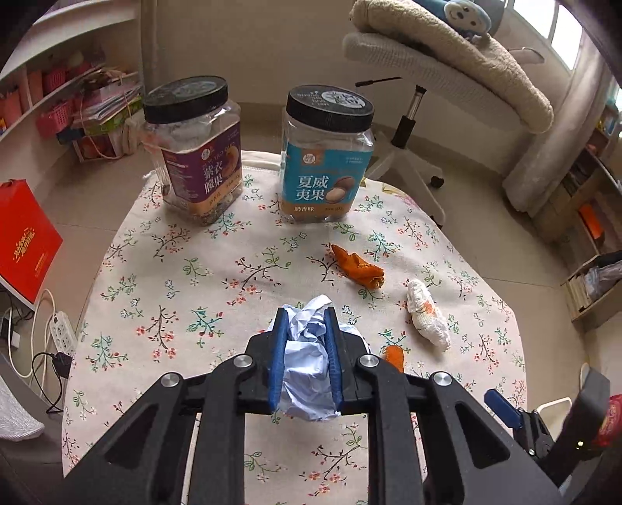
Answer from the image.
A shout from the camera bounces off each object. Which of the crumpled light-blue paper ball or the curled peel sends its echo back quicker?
The crumpled light-blue paper ball.
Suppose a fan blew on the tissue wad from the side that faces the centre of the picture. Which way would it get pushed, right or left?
Right.
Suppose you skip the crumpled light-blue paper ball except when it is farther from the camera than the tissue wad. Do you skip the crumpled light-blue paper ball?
Yes.
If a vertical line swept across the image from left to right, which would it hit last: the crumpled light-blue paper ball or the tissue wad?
The tissue wad.
